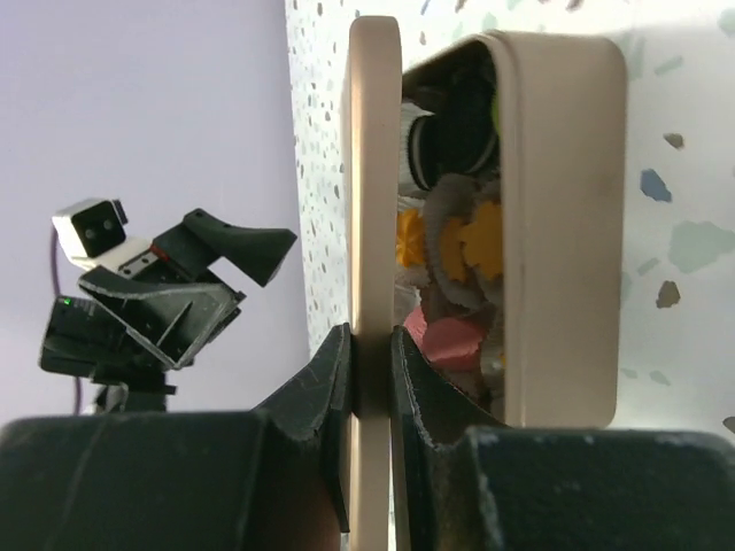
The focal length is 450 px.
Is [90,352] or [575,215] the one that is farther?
[90,352]

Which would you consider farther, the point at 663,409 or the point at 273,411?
the point at 663,409

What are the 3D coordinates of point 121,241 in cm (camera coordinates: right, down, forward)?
(-22.6, -3.6, 39.6)

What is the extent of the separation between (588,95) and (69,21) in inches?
27.63

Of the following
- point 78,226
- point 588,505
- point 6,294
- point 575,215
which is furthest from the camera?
point 6,294

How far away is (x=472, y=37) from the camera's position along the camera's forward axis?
0.179 meters

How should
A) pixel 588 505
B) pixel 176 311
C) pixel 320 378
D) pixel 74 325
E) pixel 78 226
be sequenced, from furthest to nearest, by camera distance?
pixel 74 325 > pixel 78 226 > pixel 176 311 > pixel 320 378 > pixel 588 505

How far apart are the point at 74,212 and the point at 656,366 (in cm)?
40.7

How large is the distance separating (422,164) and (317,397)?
0.198 metres

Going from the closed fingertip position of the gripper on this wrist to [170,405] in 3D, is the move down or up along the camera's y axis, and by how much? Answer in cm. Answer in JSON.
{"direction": "down", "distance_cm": 21.5}

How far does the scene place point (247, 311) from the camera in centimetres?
84.0

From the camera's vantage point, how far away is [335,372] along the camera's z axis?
3.99 inches

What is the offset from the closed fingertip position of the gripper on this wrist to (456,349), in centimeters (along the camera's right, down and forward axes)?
(4.9, 2.2, 12.2)

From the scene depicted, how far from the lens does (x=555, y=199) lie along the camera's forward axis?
173 mm

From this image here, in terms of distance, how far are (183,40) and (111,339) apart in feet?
1.550

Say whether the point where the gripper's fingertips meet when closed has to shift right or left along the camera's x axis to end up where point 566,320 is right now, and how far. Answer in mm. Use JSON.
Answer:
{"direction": "right", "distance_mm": 80}

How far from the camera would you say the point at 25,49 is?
58.6 cm

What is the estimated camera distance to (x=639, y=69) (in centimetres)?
17.1

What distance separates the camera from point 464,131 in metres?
0.222

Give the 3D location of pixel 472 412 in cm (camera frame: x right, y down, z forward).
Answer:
(1.7, 2.3, 8.0)

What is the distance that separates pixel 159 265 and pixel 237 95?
410 mm

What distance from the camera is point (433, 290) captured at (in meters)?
0.302

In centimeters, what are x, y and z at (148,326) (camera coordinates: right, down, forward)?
(-17.3, 3.3, 34.1)

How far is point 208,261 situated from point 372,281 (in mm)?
335

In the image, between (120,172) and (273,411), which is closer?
(273,411)

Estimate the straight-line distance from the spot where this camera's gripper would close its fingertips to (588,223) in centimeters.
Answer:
10.2

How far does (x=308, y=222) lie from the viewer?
0.709 m
